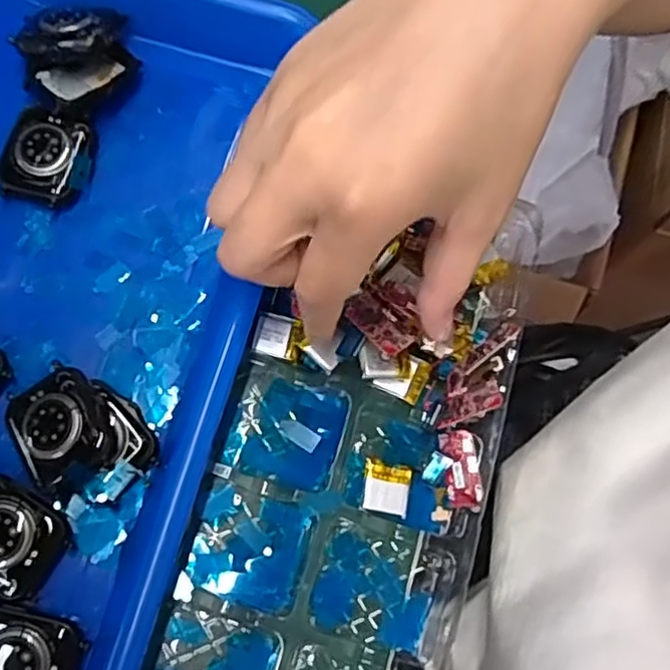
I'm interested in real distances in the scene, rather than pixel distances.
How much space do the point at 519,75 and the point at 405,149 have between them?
37mm

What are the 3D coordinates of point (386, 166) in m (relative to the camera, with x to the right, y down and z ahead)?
(0.012, -0.045, 0.194)

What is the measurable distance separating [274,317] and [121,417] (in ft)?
0.263

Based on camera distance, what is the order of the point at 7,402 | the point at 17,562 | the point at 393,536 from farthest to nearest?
the point at 393,536, the point at 7,402, the point at 17,562

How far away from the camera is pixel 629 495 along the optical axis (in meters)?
0.267

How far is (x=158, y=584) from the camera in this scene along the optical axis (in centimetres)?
24.3

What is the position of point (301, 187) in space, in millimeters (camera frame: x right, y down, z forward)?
(-12, -43, 203)

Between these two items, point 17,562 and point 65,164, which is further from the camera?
point 65,164

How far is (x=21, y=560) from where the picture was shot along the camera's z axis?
0.222 m

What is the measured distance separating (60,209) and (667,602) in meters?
0.273

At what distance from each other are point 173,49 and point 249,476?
7.93 inches

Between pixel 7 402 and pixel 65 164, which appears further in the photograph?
pixel 65 164

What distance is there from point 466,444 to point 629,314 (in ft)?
2.421

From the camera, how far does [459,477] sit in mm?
277

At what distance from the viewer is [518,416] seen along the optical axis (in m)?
0.382

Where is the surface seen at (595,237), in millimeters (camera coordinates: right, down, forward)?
(283, -104, 822)

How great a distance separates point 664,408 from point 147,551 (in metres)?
0.201

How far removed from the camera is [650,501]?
0.259m

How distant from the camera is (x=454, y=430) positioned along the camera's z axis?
28.1 cm

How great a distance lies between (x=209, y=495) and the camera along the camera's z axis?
260 mm

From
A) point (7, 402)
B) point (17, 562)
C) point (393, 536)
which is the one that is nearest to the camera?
point (17, 562)

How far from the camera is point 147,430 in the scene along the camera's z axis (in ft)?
0.812

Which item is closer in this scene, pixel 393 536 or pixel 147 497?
pixel 147 497
